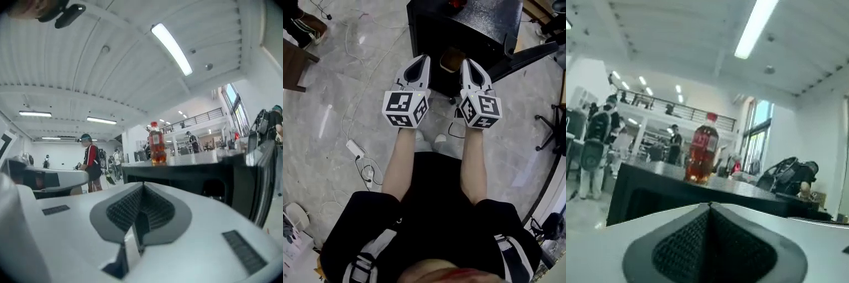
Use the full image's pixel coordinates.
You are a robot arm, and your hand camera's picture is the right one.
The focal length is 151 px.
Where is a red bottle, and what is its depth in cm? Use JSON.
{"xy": [700, 153], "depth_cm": 32.9}
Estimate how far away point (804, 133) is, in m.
2.583
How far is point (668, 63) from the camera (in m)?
2.978
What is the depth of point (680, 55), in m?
2.787
